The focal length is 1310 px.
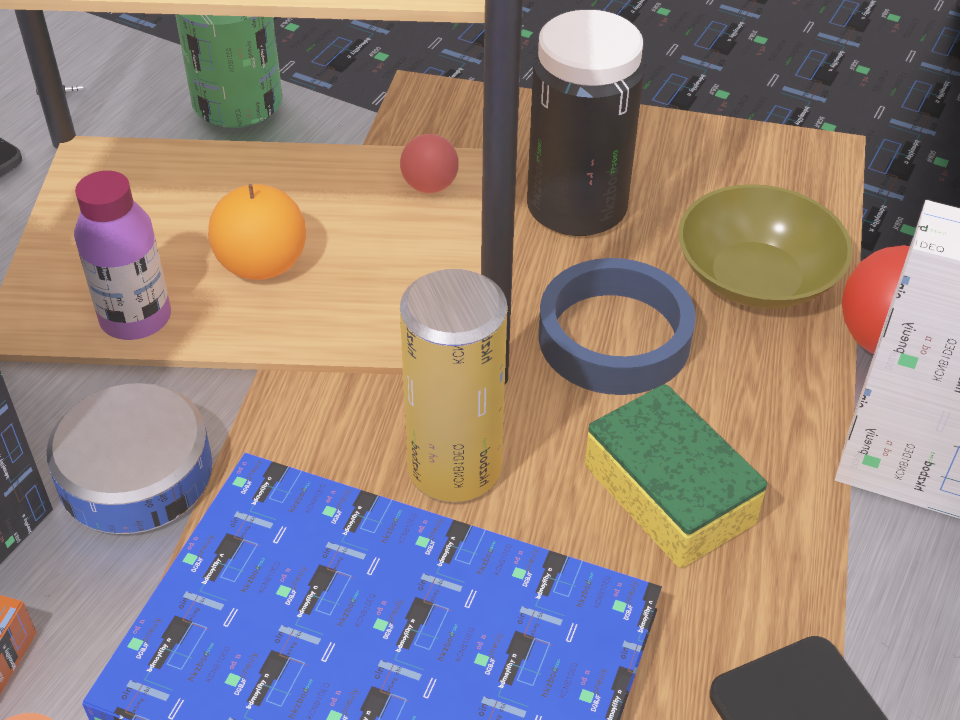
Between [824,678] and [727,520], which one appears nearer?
[824,678]

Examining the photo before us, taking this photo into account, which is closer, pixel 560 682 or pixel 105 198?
pixel 560 682

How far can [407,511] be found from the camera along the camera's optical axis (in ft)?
2.29

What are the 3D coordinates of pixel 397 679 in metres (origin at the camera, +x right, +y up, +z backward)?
(-0.039, -0.153, -0.629)

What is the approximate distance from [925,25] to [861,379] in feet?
6.14

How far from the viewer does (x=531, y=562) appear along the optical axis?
675 mm

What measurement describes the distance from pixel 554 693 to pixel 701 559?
126mm

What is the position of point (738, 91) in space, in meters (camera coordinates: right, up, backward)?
(0.453, 0.470, -2.302)

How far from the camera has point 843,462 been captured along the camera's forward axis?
72.7 cm

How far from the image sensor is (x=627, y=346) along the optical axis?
81.1cm

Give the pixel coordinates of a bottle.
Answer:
(120, 258)

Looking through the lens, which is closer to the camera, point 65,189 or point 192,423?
point 192,423

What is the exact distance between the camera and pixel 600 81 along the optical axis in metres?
0.79

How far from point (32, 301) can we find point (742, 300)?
442mm

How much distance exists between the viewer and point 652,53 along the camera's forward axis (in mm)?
2378

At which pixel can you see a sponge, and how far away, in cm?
[674, 474], 69.6 cm

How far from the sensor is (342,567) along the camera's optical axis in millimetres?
672

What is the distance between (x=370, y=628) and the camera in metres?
0.65

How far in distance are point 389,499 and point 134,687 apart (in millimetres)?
161
